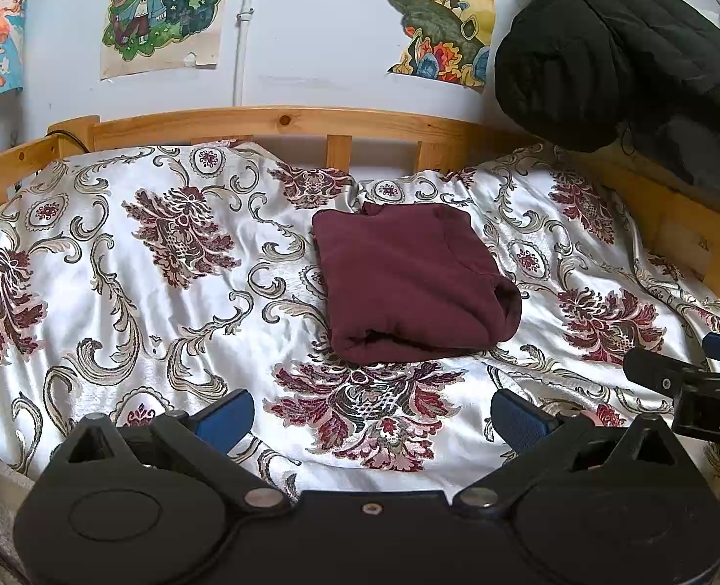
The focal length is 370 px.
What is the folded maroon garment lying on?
A shiny patterned bedspread
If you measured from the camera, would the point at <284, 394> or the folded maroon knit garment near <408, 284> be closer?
the point at <284, 394>
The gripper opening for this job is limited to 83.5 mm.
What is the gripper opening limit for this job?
The gripper opening is limited to 83.5 mm.
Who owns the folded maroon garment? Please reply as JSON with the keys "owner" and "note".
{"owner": null, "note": "The photo does not show who owns the garment."}
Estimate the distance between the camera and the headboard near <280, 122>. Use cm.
roughly 61cm
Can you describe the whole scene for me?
A folded maroon garment lies on a bed covered with a shiny white spread with red and brown floral patterns. Behind it are a wooden bed rail and a pale wall with colourful pictures, and a dark padded item sits at the upper right. Black gripper parts with blue pads are visible along the bottom.
